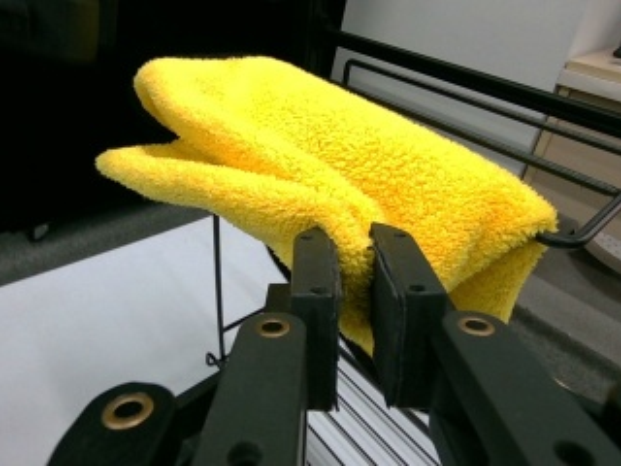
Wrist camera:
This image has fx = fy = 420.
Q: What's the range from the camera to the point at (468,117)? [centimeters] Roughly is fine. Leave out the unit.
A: 137
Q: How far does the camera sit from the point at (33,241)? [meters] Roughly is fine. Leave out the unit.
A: 1.46
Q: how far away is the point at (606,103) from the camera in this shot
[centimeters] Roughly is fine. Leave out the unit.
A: 108
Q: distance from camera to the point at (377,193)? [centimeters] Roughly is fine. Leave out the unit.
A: 12
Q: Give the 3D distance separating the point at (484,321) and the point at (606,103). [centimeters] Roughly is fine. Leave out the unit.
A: 130
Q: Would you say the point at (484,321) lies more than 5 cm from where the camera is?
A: Yes
